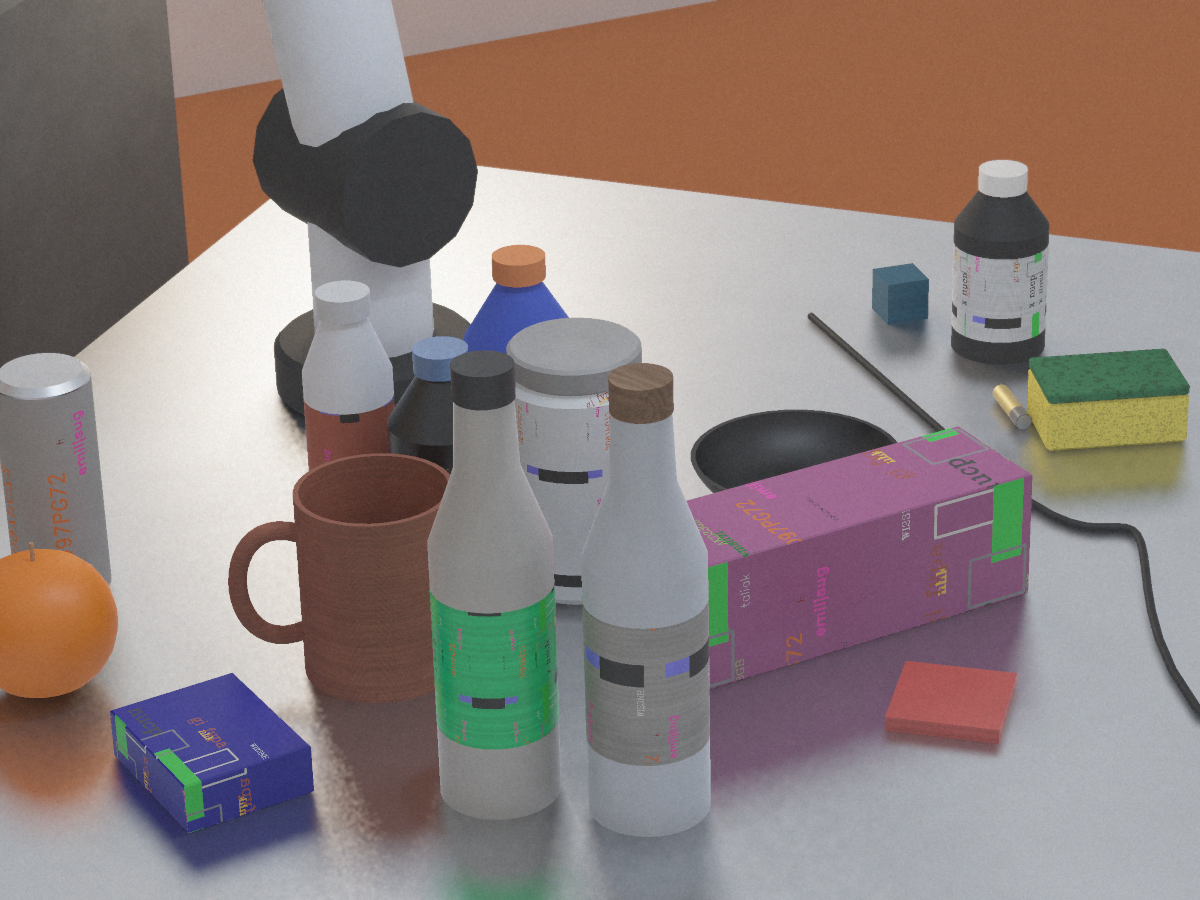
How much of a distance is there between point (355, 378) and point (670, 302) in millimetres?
409

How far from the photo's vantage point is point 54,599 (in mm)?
1693

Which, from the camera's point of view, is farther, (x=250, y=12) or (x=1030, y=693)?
(x=250, y=12)

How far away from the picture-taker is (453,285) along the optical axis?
2207mm

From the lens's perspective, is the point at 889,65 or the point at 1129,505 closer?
the point at 1129,505

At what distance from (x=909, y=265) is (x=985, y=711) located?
53.1 cm

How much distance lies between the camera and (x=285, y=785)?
163.1 centimetres

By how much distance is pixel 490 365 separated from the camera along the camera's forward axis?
153.8cm

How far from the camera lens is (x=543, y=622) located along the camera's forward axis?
62.26 inches

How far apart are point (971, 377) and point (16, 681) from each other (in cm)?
66.0

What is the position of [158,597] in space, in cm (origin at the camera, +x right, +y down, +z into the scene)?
(-24.3, 8.1, 182.7)

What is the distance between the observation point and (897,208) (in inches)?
180.90

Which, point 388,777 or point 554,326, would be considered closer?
point 388,777

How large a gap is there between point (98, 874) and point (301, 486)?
0.802 ft

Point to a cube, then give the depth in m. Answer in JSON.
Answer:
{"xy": [900, 293], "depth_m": 2.125}

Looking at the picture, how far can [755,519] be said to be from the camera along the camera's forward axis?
1.735 metres

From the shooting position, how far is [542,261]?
1829 millimetres

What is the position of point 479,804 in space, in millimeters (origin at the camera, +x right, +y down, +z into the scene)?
(-59, 173, 1613)

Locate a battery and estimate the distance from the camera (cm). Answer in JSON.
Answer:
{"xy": [1012, 407], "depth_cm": 199.6}
